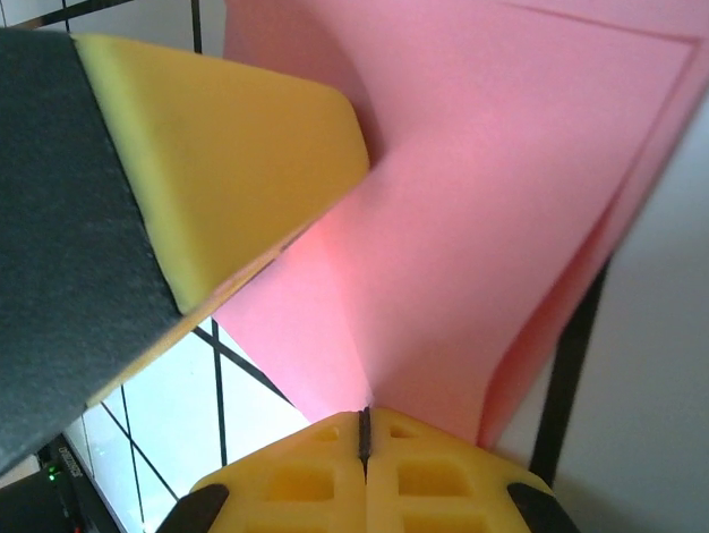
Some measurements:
(1) The surface at (x=582, y=425) and the surface at (x=326, y=397): how much farther off is the second one?
Solution: Approximately 0.042 m.
(2) What distance is the surface at (x=699, y=466) from the camera at?
Solution: Approximately 0.054 m.
(3) What depth would a depth sensor at the camera report for the surface at (x=261, y=409)?
Solution: Approximately 0.129 m.
